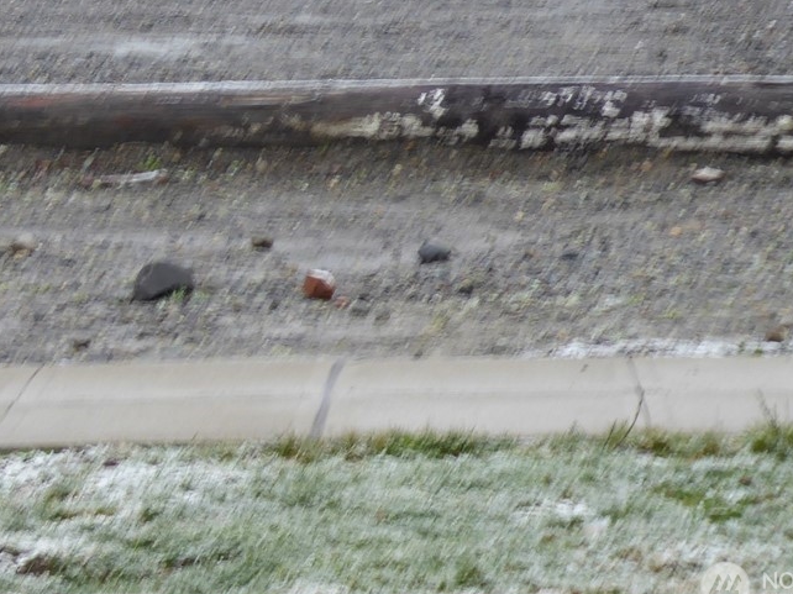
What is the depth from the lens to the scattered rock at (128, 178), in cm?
1490.0
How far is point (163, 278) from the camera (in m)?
11.050
